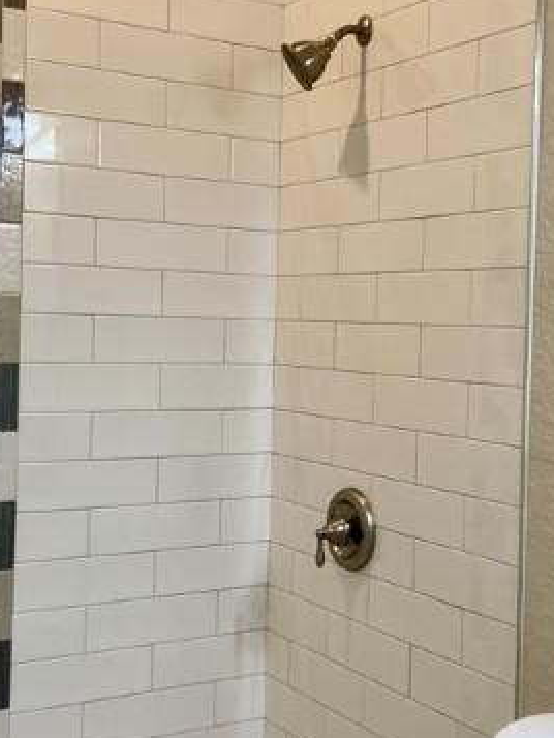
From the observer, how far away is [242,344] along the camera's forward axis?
101 inches

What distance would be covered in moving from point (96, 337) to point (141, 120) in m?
0.47

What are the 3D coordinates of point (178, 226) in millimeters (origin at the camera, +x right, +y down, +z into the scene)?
(-211, -310, 2468)

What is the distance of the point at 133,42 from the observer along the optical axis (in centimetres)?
240

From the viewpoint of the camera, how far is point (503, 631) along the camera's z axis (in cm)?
193

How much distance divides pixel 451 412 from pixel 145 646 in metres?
0.91

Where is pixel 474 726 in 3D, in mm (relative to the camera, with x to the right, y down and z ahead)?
(351, 634, 1996)

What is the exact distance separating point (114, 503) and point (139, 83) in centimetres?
89

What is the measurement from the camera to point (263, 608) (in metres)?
2.62

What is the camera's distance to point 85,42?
2349 millimetres

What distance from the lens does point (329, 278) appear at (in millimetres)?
2403

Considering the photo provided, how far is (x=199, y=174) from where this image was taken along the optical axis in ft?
8.16

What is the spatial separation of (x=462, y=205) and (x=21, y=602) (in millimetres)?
1191

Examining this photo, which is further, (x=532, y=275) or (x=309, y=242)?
(x=309, y=242)

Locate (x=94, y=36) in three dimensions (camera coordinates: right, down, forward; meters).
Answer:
(-0.38, -0.69, 2.36)

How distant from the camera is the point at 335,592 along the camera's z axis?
93.5 inches

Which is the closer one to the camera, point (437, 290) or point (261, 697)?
point (437, 290)

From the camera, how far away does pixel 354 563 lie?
2.29m

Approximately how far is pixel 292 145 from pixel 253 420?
0.63 metres

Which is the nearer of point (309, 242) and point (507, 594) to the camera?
point (507, 594)

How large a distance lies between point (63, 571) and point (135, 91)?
3.32 ft
